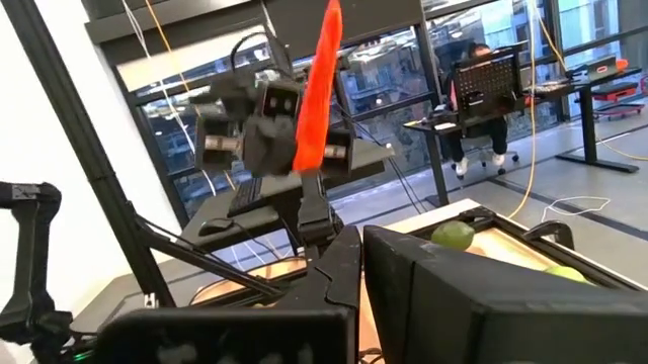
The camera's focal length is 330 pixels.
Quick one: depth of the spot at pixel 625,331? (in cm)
The depth is 3.5 cm.

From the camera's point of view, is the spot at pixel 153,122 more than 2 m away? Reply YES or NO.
YES

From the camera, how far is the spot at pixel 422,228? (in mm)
About 775 mm.

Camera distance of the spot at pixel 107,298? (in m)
The depth is 3.009 m.

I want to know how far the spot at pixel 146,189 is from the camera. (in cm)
About 340.8 cm from the camera.

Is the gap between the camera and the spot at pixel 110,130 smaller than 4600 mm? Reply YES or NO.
YES

